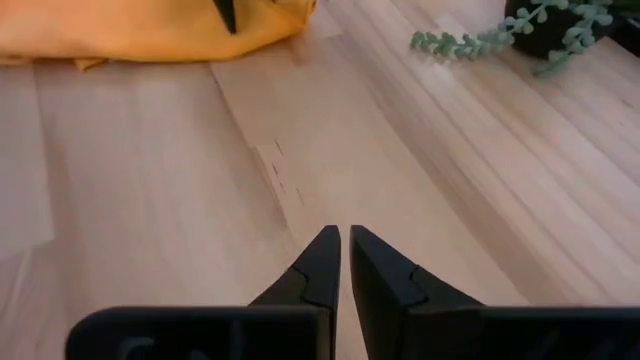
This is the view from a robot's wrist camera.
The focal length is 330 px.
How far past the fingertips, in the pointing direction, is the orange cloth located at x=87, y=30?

Estimated 20.3 cm.

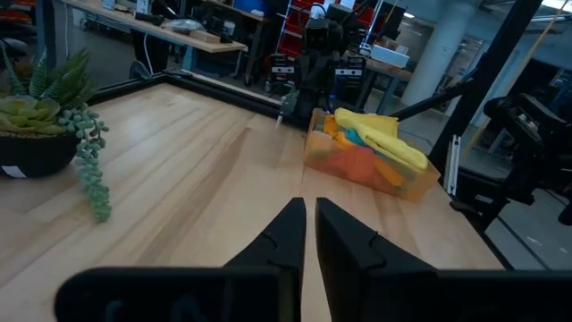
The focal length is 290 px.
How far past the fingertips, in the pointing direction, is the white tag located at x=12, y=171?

Estimated 17.5 cm.

